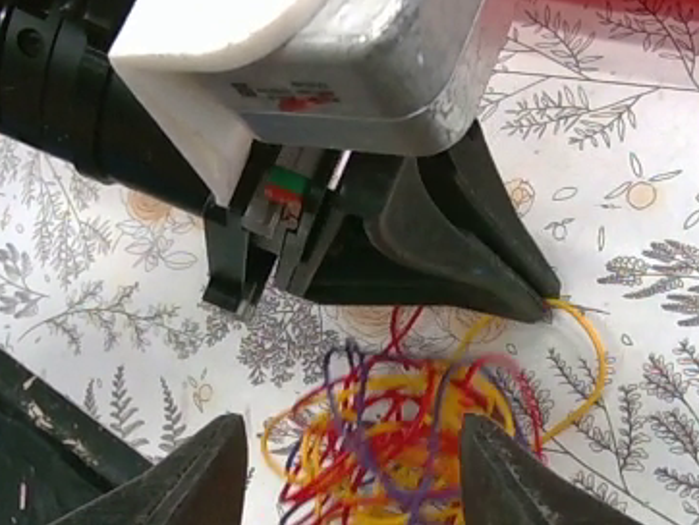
Which of point [16, 450] and point [570, 132] is the camera farther from?
Point [16, 450].
What's the spatial distance between point [692, 491] and point [570, 132]? Roughly is fine.
5 inches.
Give the depth of point [692, 491] relative to the camera. Roughly is fine.
8 inches.
does point [114, 348] exceed 7 inches in distance from the camera
Yes.
